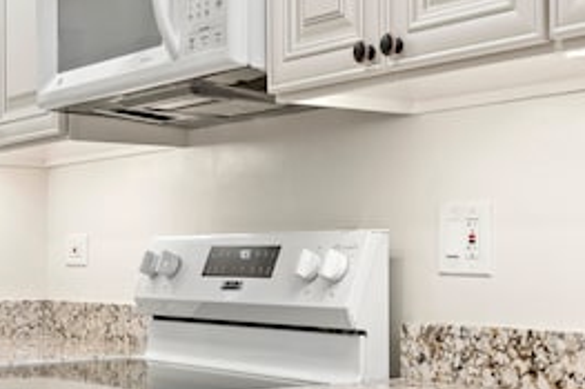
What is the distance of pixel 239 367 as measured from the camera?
7.21 ft

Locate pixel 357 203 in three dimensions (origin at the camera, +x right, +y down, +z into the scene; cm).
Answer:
(13, 2, 220)

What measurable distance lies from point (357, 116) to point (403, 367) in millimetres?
514

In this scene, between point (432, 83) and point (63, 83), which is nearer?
point (432, 83)

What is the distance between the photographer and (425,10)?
63.1 inches

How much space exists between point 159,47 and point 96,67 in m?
0.22

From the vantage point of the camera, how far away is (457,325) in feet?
6.36

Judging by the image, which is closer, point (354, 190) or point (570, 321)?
point (570, 321)

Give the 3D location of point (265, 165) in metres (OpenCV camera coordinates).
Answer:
(-0.06, -0.06, 2.46)

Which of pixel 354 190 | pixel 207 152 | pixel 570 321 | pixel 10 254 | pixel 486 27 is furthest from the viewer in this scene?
pixel 10 254

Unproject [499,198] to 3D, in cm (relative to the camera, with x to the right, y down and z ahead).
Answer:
(35, 1, 191)

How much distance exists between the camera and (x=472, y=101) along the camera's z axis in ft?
6.35

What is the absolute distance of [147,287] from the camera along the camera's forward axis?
245 cm

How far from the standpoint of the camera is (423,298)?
2.03 metres

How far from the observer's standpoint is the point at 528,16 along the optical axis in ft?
4.75

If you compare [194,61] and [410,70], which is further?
[194,61]

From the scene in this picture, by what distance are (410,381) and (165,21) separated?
0.77m

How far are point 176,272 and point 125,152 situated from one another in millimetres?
586

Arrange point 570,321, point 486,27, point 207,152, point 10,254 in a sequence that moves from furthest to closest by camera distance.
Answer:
point 10,254, point 207,152, point 570,321, point 486,27

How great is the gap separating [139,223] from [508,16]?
1.58 meters

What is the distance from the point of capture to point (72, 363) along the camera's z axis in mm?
2360

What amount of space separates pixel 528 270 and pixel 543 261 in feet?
0.11

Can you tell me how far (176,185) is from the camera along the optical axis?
2741 millimetres
